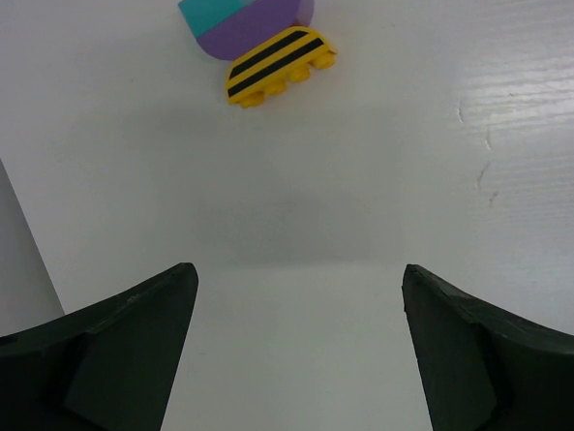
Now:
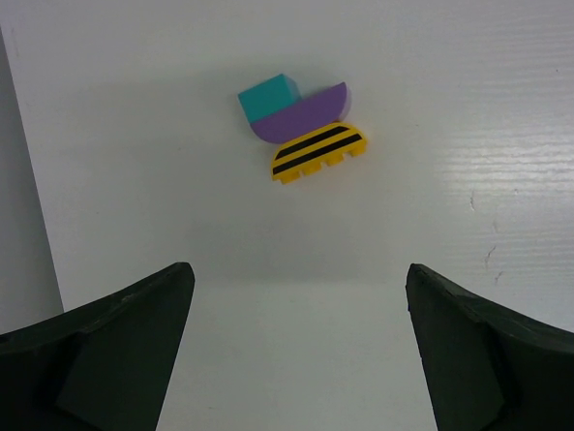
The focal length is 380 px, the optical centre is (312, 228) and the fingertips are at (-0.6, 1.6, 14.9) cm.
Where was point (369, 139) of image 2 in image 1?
[337, 48]
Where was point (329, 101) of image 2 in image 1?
out of view
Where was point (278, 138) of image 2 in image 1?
[230, 53]
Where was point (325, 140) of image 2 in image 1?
[282, 49]
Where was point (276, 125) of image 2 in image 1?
[225, 37]
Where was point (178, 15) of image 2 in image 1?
out of view
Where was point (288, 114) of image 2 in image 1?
[238, 22]
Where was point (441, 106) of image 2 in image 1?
out of view
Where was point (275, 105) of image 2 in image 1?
[222, 11]
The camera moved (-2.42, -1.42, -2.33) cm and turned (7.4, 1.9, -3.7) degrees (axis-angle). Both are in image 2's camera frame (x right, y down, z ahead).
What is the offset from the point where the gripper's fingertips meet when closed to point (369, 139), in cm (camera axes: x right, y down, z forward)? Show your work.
Match in image 1: (337, 48)
Lens distortion: small
Without the rotation = (337, 48) rotated by (-7.4, -1.9, 3.7) degrees = (333, 107)
Disparity in x = 333 - 369 = -36 px
Pixels from centre = 333 - 312 = 21 px
Depth = (focal length * move right - pixels from centre * move ahead) / disparity = (380 * (-2.42) - 21 * (-2.33)) / (-36) = (-919.6 - (-48.93)) / (-36) = -870.67 / (-36) = 24.2 cm
Right of the camera = (x - centre x) * depth / focal length = (369 - 312) * 24.2 / 380 = 3.6 cm
Down from the camera = (y - centre y) * depth / focal length = (139 - 228) * 24.2 / 380 = -5.7 cm
From the fingertips = (right, down, depth) - fingertips = (3.6, -5.7, 24.2) - (-0.6, 1.6, 14.9) = (4.2, -7.3, 9.3) cm
If I closed now, would that point be between the fingertips? no
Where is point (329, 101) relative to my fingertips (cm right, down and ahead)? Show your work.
Match in image 1: out of view, so can't triangulate
Depth ~ 22.0 cm
Right of the camera = (x - centre x) * depth / focal length = (329 - 312) * 22.0 / 380 = 1.0 cm
Down from the camera = (y - centre y) * depth / focal length = (101 - 228) * 22.0 / 380 = -7.4 cm
From the fingertips = (right, down, depth) - fingertips = (1.0, -7.4, 22.0) - (-0.6, 1.6, 14.9) = (1.6, -9.0, 7.1) cm
If I closed now, would that point be between the fingertips? no
